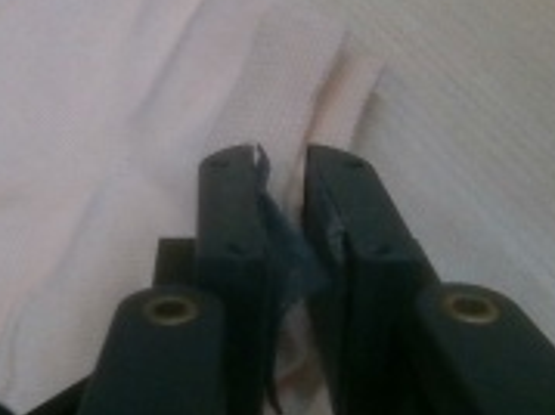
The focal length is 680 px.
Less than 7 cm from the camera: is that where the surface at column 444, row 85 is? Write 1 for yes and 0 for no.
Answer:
0
